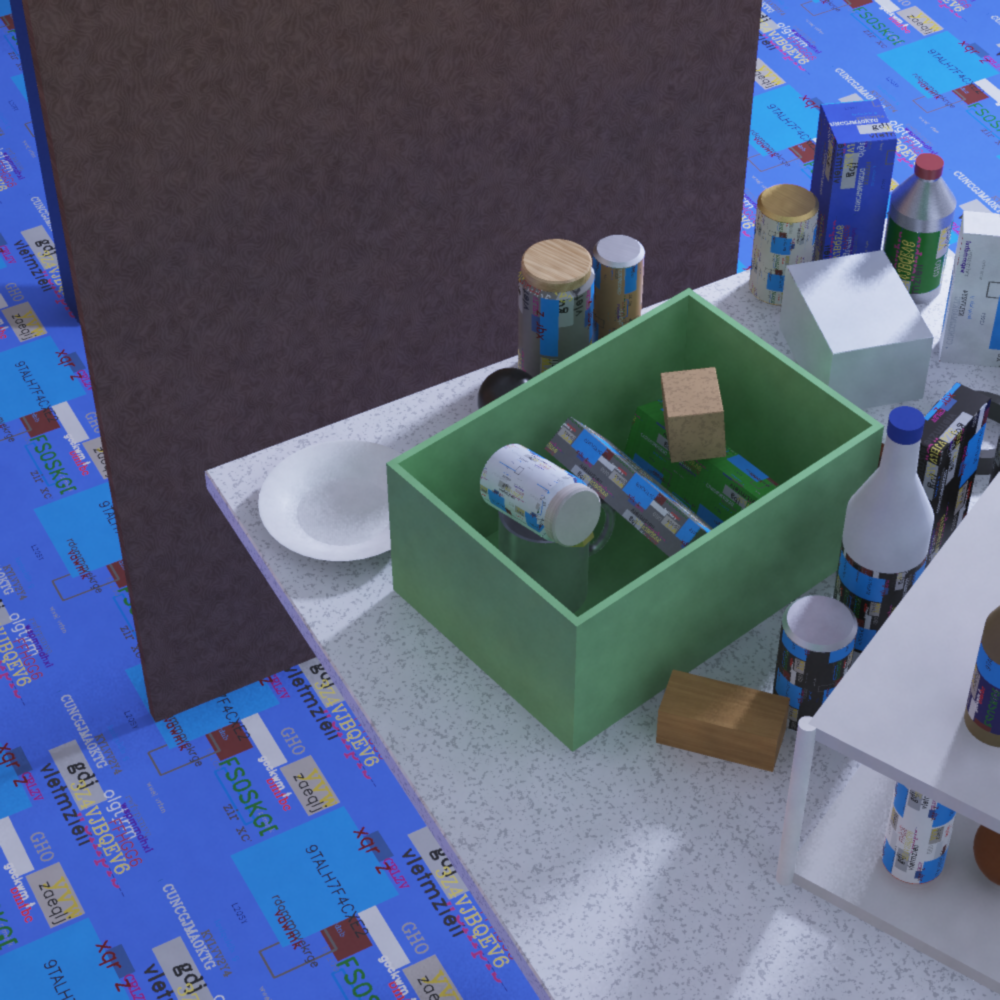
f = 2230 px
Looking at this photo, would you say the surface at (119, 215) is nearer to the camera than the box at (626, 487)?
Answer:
no
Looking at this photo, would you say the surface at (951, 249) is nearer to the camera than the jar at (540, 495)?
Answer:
no
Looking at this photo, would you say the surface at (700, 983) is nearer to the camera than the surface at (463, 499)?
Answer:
yes
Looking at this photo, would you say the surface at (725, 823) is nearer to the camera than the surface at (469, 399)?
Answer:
yes
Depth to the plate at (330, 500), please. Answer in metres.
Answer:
2.23
